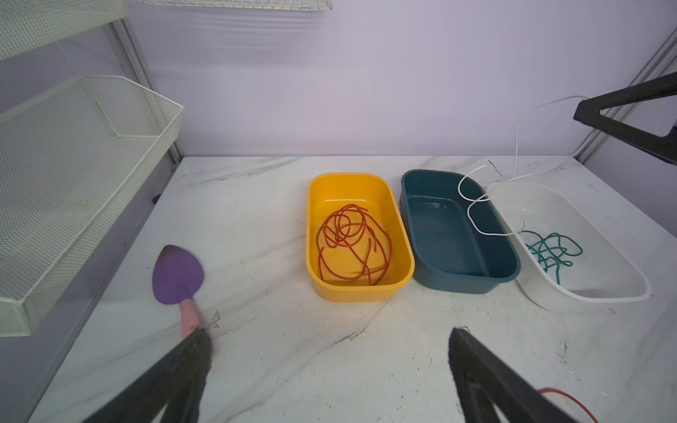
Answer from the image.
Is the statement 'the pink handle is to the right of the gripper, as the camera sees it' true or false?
False.
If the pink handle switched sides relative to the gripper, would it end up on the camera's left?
No.
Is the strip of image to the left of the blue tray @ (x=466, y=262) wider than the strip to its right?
Yes.
